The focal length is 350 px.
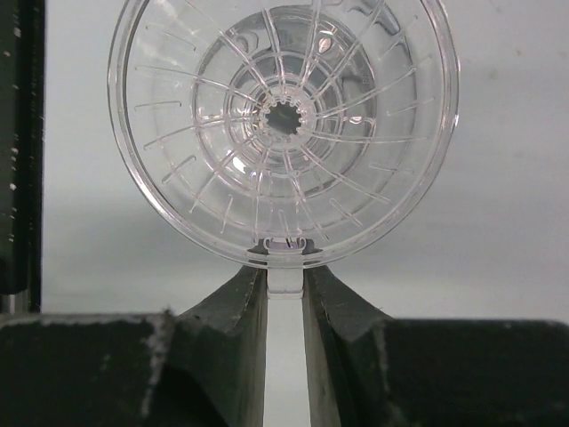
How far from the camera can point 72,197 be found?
321 mm

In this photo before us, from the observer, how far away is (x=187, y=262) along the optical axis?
0.336 meters

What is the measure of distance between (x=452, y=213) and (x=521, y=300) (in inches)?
5.06

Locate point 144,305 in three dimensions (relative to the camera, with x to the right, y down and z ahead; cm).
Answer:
(-14.0, 8.7, 33.6)

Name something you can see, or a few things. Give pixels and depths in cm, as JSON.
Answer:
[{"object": "coffee filter", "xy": [282, 124], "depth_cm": 12.9}]

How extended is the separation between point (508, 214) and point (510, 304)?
9.9cm

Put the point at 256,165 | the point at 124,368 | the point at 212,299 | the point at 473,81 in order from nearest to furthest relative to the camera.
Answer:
1. the point at 124,368
2. the point at 212,299
3. the point at 256,165
4. the point at 473,81

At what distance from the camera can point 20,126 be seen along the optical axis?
1.019 ft

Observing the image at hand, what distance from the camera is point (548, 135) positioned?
0.367 metres

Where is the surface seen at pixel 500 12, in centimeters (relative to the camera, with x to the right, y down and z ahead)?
(21.6, -20.7, 35.1)

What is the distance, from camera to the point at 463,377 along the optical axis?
3.0cm

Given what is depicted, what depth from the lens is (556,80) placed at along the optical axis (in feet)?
1.191

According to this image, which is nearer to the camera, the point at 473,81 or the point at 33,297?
the point at 33,297

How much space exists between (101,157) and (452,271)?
368 mm

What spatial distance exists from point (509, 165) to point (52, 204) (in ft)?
1.504

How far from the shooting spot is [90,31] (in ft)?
1.020

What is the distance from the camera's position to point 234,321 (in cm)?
7.3

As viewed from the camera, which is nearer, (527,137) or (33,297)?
(33,297)
